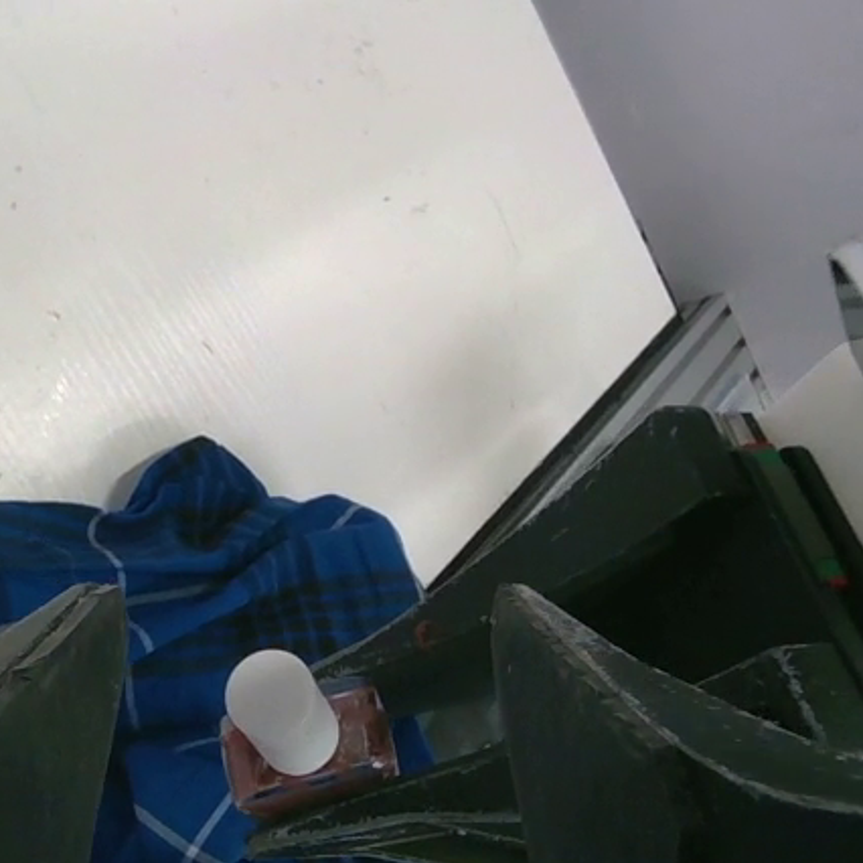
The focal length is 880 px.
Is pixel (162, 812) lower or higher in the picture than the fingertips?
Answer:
Lower.
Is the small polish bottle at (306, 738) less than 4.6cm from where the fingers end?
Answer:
Yep.
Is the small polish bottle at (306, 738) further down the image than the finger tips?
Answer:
Yep.
